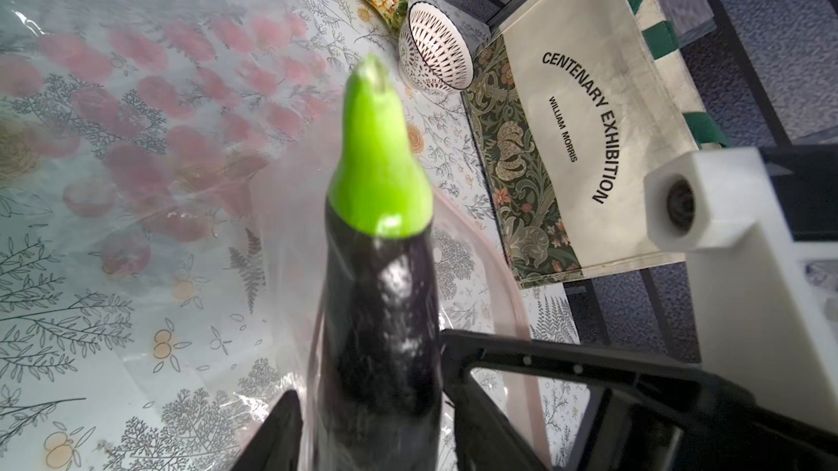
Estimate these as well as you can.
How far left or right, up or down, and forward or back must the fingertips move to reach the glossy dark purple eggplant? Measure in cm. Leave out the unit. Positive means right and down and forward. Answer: 0.2, -4.0, -0.9
